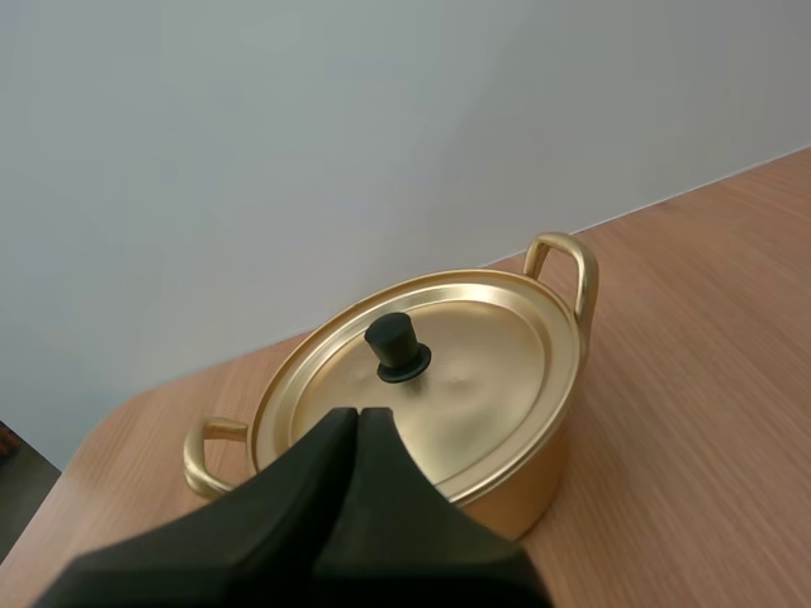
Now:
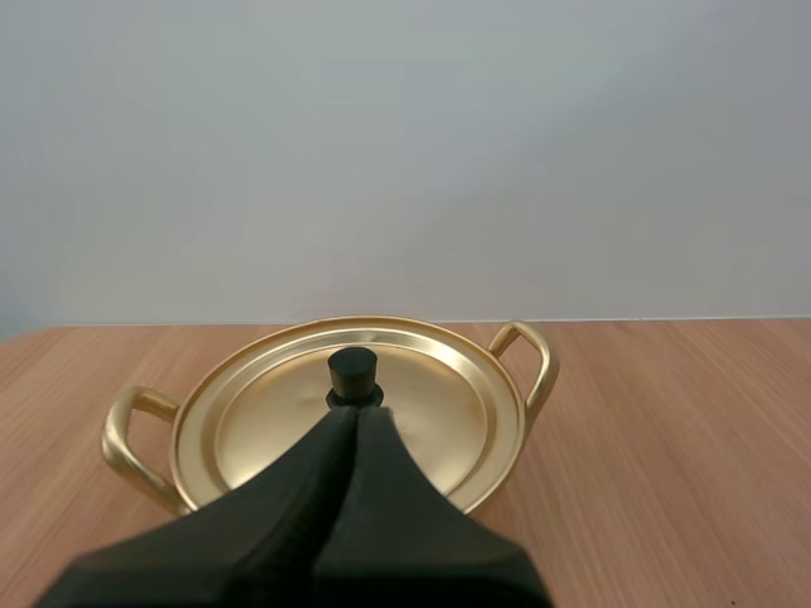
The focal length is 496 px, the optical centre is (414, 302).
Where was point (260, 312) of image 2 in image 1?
[307, 317]
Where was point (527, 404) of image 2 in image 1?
[577, 314]
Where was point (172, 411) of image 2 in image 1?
[244, 431]
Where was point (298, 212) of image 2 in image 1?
[304, 210]
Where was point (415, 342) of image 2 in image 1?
[449, 293]
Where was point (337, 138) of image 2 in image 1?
[313, 125]
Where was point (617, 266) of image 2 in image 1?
[640, 145]
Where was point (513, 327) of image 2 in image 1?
[540, 242]
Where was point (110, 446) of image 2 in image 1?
[194, 478]
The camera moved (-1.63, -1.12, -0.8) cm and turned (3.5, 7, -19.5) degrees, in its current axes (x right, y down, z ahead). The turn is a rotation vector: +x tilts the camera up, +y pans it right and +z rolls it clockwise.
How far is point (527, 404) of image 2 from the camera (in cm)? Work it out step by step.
Match in image 1: (577, 314)
Lens distortion: small
With the camera's turn undone = (577, 314) rotated by (-3.5, -7, 19.5) degrees = (496, 385)
Parallax in x = 496 - 527 = -31 px
Pixels from centre = 496 - 414 = 82 px
Depth = (focal length * move right - pixels from centre * move ahead) / parallax = (496 * (-1.63) - 82 * (-0.8)) / (-31) = (-808.48 - (-65.6)) / (-31) = -742.88 / (-31) = 24.0 cm
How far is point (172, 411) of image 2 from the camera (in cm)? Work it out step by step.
Match in image 1: (244, 431)
Lens distortion: small
With the camera's turn undone = (244, 431) rotated by (-3.5, -7, 19.5) degrees = (129, 392)
Parallax in x = 129 - 172 = -43 px
Pixels from centre = 129 - 414 = -285 px
Depth = (focal length * move right - pixels from centre * move ahead) / parallax = (496 * (-1.63) - (-285) * (-0.8)) / (-43) = (-808.48 - 228) / (-43) = -1036.48 / (-43) = 24.1 cm
